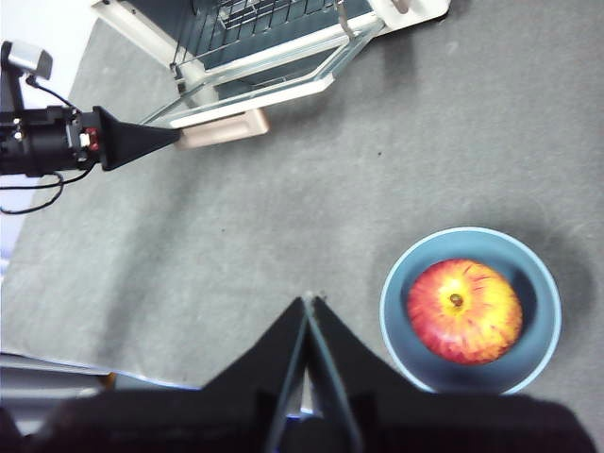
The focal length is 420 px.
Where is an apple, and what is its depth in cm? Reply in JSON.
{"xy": [463, 312], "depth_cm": 28.6}
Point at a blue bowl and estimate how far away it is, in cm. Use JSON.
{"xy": [396, 284], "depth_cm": 34.1}
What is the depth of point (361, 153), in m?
0.457
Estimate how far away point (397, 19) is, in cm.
43.0
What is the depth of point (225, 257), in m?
0.518
